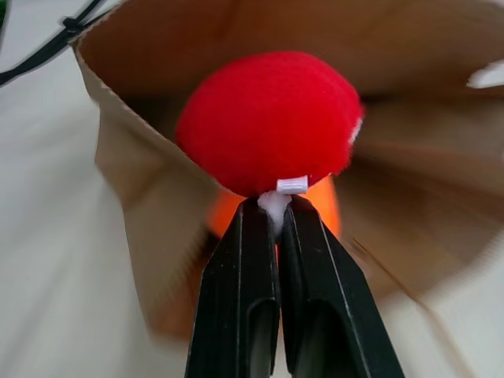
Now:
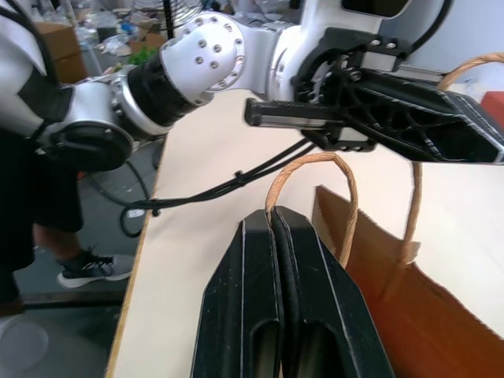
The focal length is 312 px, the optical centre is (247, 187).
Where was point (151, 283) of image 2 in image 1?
out of view
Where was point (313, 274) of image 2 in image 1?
on the gripper
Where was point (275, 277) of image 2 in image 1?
on the gripper
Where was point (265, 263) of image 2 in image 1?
on the gripper
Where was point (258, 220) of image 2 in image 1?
on the gripper
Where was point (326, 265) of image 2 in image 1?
on the gripper
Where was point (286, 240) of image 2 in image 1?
on the gripper
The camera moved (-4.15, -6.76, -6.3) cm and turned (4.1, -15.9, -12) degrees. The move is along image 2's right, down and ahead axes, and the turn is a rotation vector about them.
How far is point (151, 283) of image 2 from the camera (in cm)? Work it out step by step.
Match in image 1: out of view, so can't triangulate
Depth by eye ≈ 28.5 cm
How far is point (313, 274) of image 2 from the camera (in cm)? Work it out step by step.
Match in image 1: it moves with the camera, so can't triangulate
Depth by eye ≈ 6.4 cm
